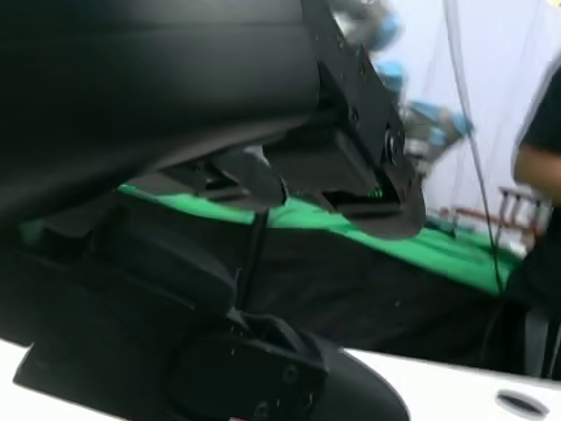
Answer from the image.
In camera coordinates, point (486, 93) has a depth of 2114 mm.
In camera coordinates, point (487, 107) has a depth of 2128 mm.
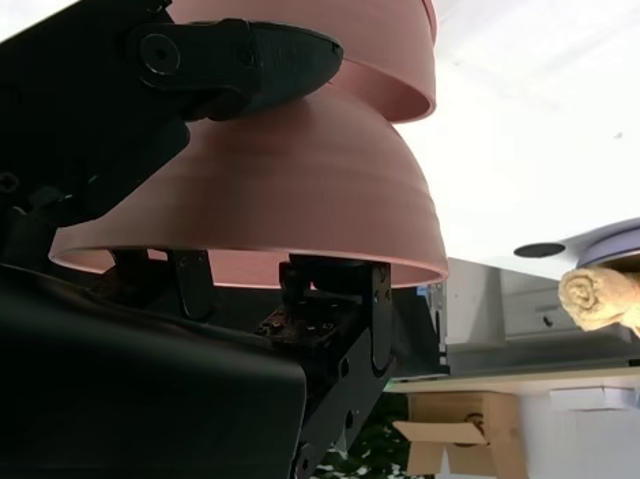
In camera coordinates, point (369, 459) has a depth of 3490 mm.
In camera coordinates, point (426, 313) has a depth of 1018 mm.
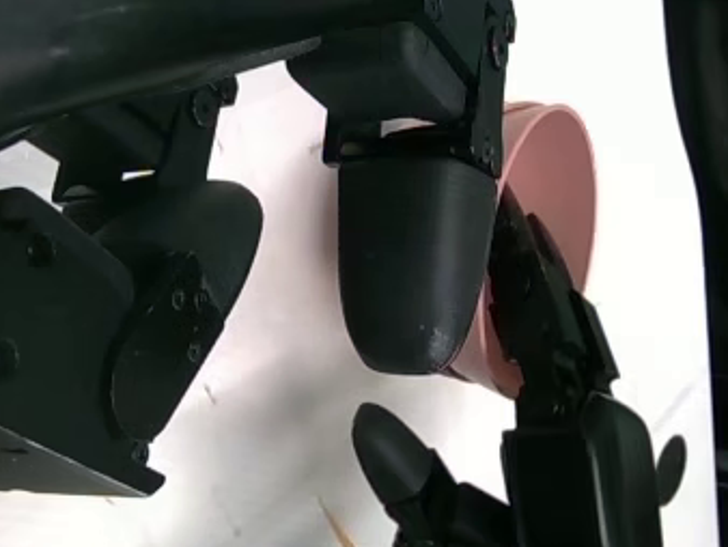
In camera coordinates, point (250, 356) has a depth of 358 mm.
In camera coordinates, point (403, 487) has a depth of 328 mm.
